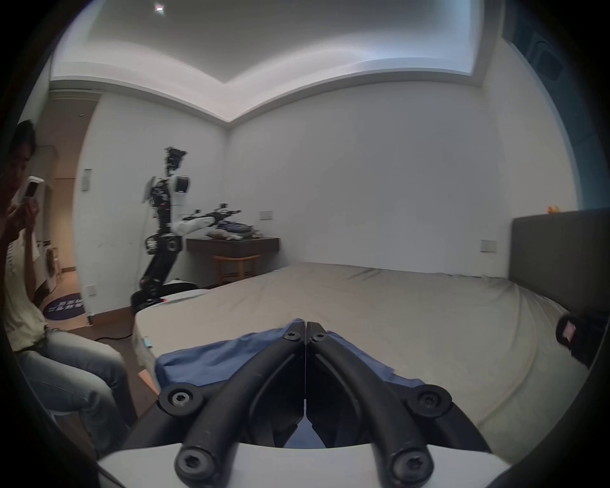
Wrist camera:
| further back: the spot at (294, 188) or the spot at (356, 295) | spot at (294, 188) |
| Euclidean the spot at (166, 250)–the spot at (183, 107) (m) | 1.79 |
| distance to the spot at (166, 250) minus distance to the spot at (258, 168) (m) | -0.85 |
